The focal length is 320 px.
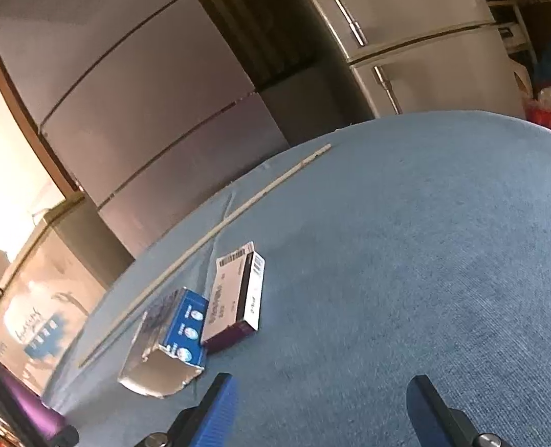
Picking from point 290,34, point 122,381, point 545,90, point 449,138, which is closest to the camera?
point 122,381

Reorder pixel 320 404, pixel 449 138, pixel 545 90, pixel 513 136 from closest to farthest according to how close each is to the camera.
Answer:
pixel 320 404, pixel 513 136, pixel 449 138, pixel 545 90

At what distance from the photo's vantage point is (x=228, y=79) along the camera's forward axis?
28.26 inches

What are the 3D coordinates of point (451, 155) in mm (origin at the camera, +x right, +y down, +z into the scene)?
(180, -81, 293)

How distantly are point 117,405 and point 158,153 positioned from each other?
66.4cm

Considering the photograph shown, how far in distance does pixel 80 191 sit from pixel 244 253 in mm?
1138

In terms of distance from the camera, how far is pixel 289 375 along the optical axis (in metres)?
0.167

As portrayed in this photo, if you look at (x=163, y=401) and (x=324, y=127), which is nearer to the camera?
(x=163, y=401)

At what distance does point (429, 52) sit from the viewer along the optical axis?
69.2cm

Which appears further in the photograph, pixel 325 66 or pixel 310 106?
pixel 310 106

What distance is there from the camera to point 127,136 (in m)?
0.758

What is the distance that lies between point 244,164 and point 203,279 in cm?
49.8

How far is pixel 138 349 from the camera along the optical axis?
0.721ft

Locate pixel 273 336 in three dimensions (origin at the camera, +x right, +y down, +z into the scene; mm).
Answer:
(-2, 77, 205)

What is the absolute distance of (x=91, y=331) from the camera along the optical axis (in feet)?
1.624

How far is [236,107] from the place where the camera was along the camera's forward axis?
74.7 cm

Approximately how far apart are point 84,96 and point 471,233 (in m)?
0.915

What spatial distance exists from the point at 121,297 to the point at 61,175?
1339 mm

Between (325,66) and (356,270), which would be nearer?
(356,270)

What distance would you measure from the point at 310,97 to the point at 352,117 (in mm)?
317

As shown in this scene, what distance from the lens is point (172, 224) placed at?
0.863 meters

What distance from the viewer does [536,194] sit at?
174mm

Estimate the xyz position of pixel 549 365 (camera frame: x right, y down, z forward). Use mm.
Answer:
(115, 54, 85)
